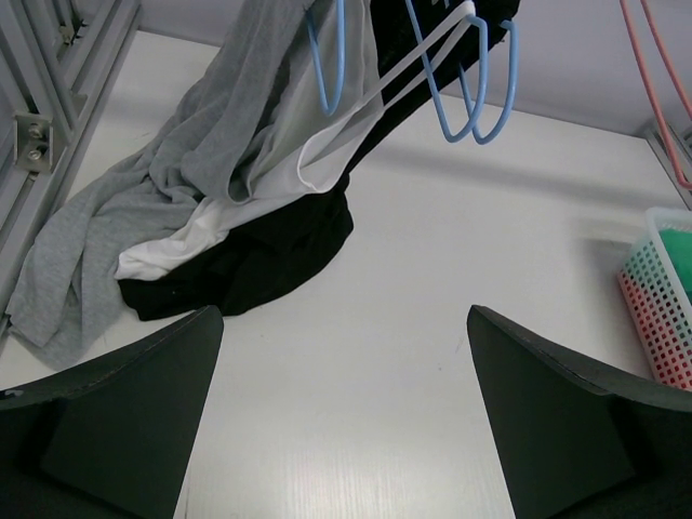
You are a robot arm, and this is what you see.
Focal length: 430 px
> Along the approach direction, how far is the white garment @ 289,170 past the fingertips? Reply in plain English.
About 0.20 metres, forward only.
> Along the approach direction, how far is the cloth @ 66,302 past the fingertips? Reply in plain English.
About 0.14 metres, forward only.
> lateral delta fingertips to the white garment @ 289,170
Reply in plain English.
It comes to 0.05 metres to the left.
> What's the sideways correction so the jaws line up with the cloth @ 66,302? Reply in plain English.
0.26 metres to the left.
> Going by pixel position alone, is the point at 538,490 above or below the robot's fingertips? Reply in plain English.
In the shot, the point at 538,490 is below the robot's fingertips.
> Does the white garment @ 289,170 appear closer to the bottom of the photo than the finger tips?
No.
